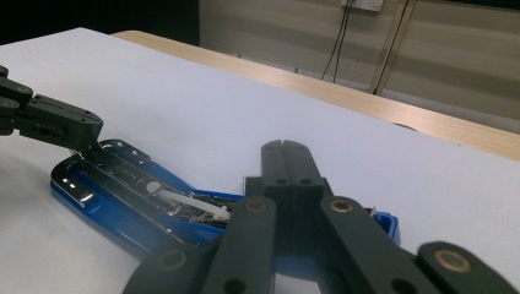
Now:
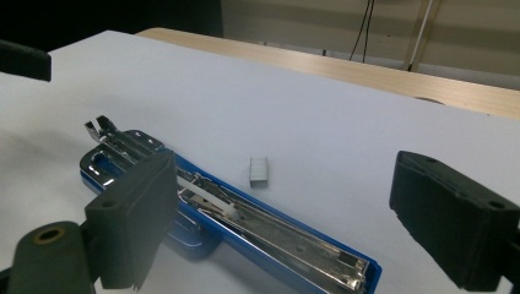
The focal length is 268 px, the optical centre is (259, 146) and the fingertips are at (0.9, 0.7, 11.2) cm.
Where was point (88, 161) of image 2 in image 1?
[63, 172]
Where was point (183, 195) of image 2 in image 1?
[179, 214]
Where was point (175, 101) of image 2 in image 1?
[160, 109]
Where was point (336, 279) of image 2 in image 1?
out of view
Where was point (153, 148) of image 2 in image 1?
[139, 162]
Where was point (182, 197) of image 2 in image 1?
[178, 217]
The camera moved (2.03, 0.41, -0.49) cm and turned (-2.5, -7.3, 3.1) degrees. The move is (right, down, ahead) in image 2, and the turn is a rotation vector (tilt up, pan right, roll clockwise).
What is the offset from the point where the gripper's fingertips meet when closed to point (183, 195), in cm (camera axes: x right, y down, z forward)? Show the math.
In image 1: (179, 214)
Lens distortion: small
Corrected for the turn = (179, 214) rotated by (2.5, 7.3, -3.1) degrees = (219, 203)
Shift in x = 219 - 183 = 36 px
Pixels from centre = 219 - 259 = -40 px
Depth = (focal length * move right - pixels from centre * move ahead) / shift = (268 * 2.03 - (-40) * (-0.49)) / 36 = (544.04 - 19.6) / 36 = 524.44 / 36 = 14.6 cm
Right of the camera = (x - centre x) * depth / focal length = (183 - 259) * 14.6 / 268 = -4.1 cm
Down from the camera = (y - centre y) * depth / focal length = (195 - 146) * 14.6 / 268 = 2.7 cm
Offset = (right, down, depth) - fingertips = (-4.1, 2.7, 14.6) - (0.9, 0.7, 11.2) = (-5.0, 2.0, 3.4) cm
Would the fingertips close on that exact spot? no
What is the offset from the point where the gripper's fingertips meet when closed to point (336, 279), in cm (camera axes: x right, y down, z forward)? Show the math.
In image 1: out of view, so can't triangulate
Depth by eye: about 10.3 cm
Right of the camera = (x - centre x) * depth / focal length = (336 - 259) * 10.3 / 268 = 3.0 cm
Down from the camera = (y - centre y) * depth / focal length = (279 - 146) * 10.3 / 268 = 5.1 cm
Offset = (right, down, depth) - fingertips = (3.0, 5.1, 10.3) - (0.9, 0.7, 11.2) = (2.1, 4.4, -0.9) cm
Would the fingertips close on that exact spot? no
